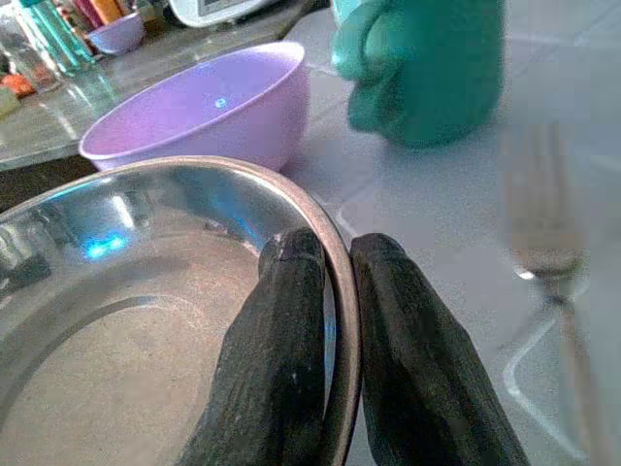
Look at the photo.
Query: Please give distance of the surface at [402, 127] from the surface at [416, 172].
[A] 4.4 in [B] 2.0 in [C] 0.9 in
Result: [C] 0.9 in
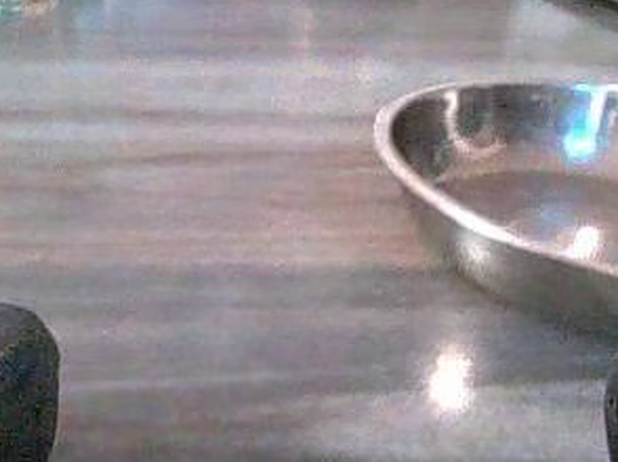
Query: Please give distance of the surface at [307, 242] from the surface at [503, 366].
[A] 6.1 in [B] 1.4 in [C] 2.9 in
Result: [C] 2.9 in
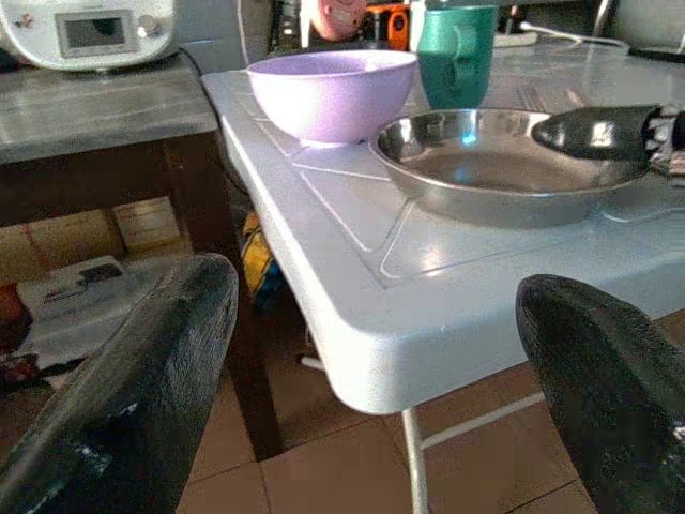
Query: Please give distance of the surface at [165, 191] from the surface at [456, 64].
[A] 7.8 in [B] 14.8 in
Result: [B] 14.8 in
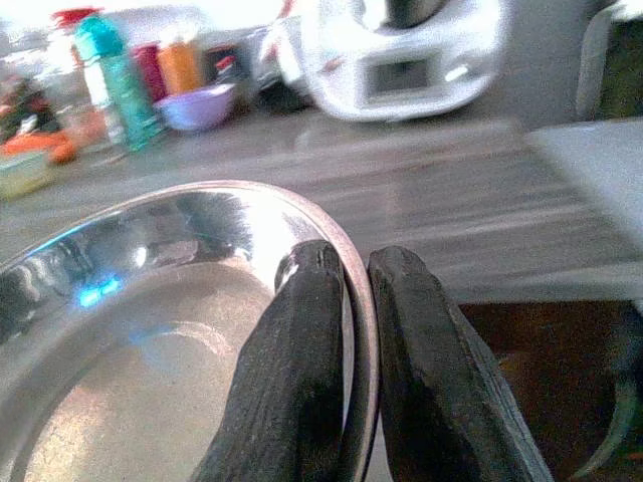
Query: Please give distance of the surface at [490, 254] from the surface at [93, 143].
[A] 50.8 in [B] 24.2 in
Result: [B] 24.2 in
